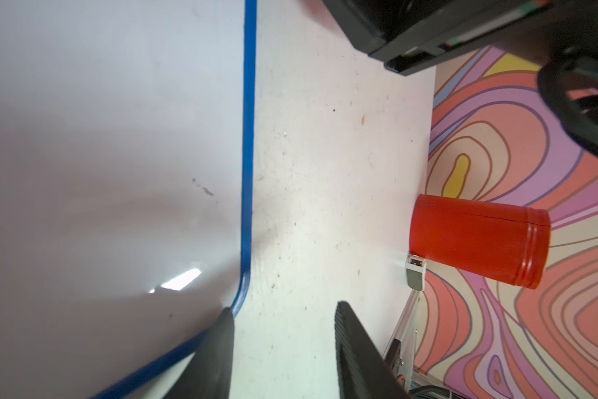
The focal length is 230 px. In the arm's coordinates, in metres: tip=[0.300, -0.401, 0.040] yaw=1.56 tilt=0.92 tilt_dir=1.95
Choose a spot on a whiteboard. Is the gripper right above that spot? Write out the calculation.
Whiteboard: at (97, 84)
Spot straight below the gripper: (240, 298)
Gap right in the image ~ -0.048 m
Gap up in the image ~ 0.081 m
Image right, in the arm's axes = (cos(yaw), sin(yaw)) = (cos(1.56), sin(1.56)) = (0.011, 1.000)
Image up, in the arm's axes = (-sin(yaw), cos(yaw)) = (-1.000, 0.011)
Move = gap right * image right + gap up * image up = -0.048 * (0.011, 1.000) + 0.081 * (-1.000, 0.011) = (-0.082, -0.047) m
New position = tip + move = (0.300, -0.401) + (-0.082, -0.047) = (0.218, -0.448) m
Length of the move = sqrt((-0.082)**2 + (-0.047)**2) = 0.095 m
Lined up (within 0.02 m)? 0.095 >= 0.02, so no
